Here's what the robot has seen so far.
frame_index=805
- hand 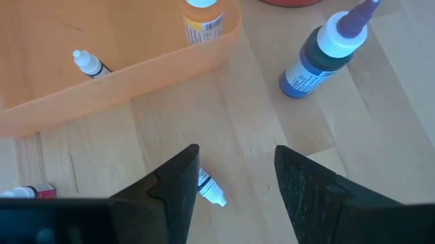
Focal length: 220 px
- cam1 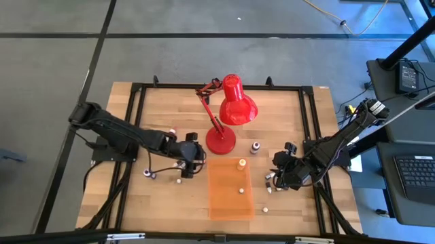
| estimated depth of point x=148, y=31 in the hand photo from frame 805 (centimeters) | 24.4 |
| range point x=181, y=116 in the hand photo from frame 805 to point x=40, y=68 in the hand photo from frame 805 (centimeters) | 16.1 |
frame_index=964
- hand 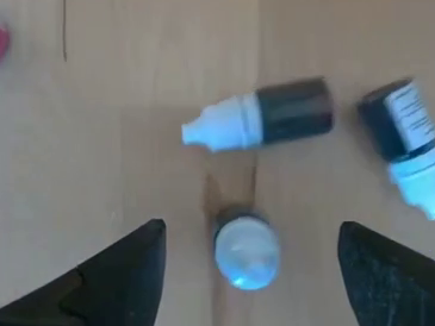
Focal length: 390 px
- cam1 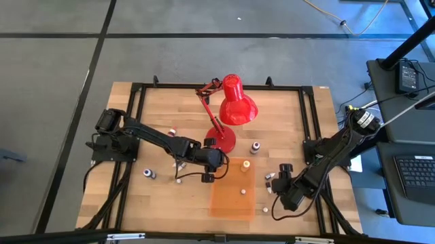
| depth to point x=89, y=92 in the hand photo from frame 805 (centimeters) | 18.1 |
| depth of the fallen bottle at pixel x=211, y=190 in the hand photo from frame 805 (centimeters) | 19.5 |
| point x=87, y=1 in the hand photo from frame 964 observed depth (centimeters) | 13.3 |
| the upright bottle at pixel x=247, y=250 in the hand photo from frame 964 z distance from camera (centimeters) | 10.0 |
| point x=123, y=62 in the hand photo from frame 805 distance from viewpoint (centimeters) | 23.6 |
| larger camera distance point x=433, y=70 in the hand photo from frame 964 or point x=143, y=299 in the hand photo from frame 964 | point x=433, y=70 in the hand photo from frame 964 |
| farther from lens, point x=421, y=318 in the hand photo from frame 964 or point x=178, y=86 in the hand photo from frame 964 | point x=178, y=86 in the hand photo from frame 964 |
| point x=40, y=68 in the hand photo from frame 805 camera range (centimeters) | 23.3 |
